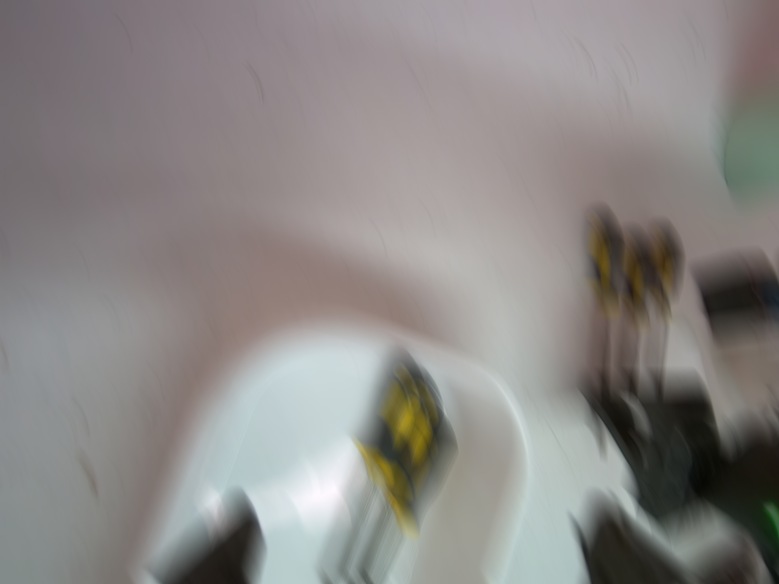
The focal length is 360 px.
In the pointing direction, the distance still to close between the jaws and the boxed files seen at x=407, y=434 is 107 mm.
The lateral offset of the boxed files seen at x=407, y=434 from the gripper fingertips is 8 mm left.
